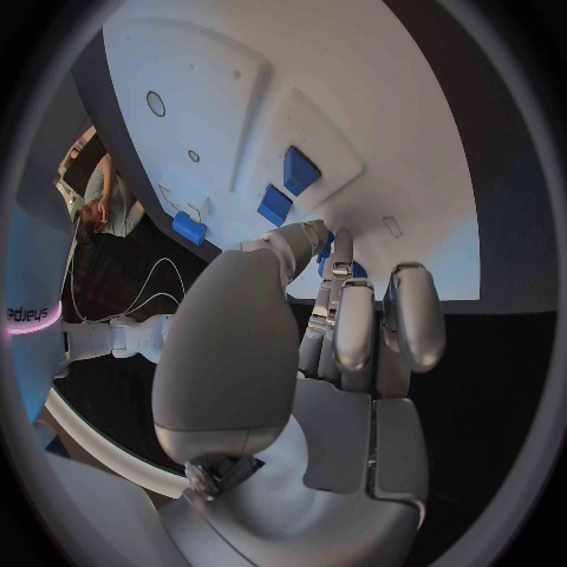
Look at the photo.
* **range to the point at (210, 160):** 0.11 meters
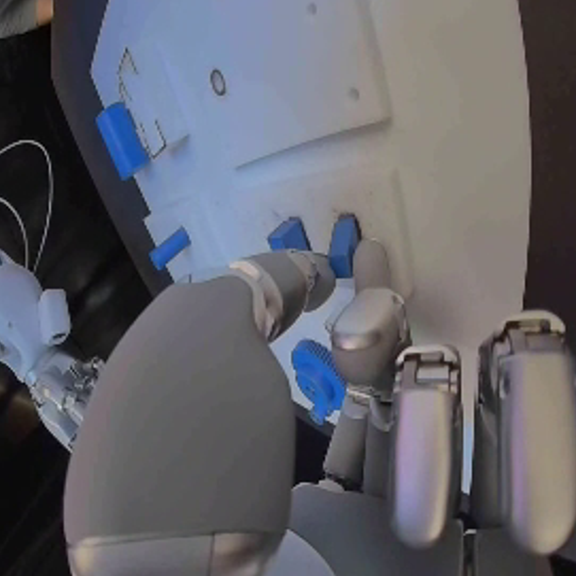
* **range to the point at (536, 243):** 0.09 meters
